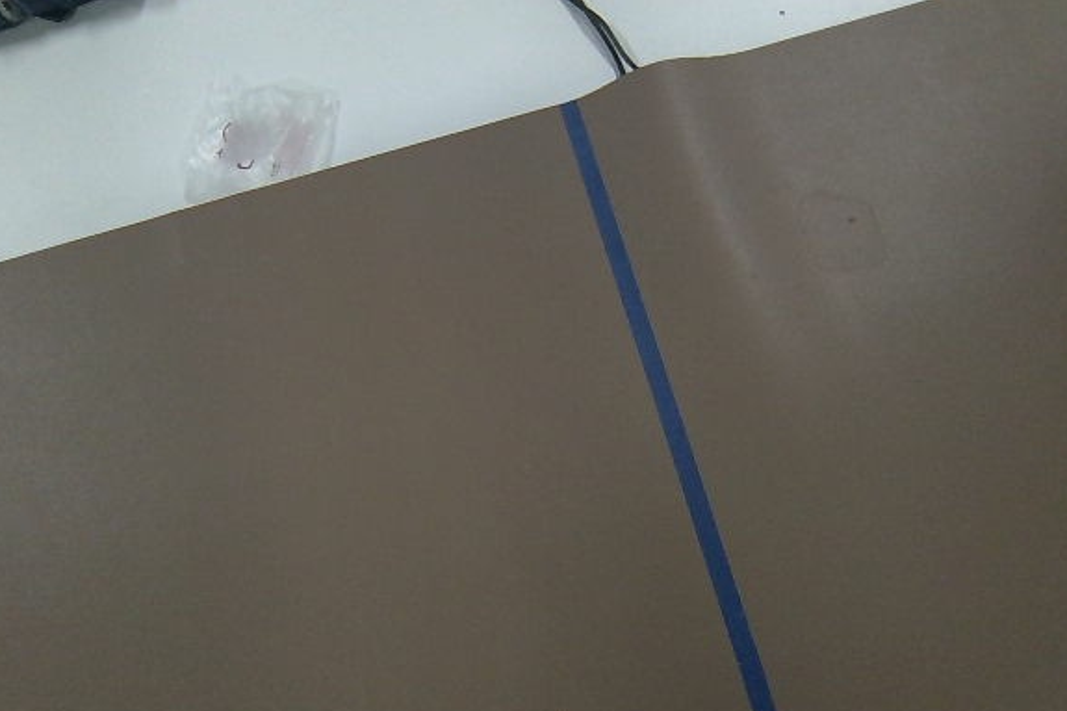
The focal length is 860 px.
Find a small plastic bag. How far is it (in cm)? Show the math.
Pixel: (258, 134)
Opposite edges: (191, 147), (337, 110)
Size in pixels = sqrt((337 - 191)**2 + (147 - 110)**2) = 151 px
Real size ~ 10.9 cm
Distance = focal length * real size / size in pixels = 860 * 10.9 / 151 = 62.1 cm
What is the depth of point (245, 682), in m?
0.41
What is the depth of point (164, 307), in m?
0.47
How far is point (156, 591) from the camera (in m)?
0.43
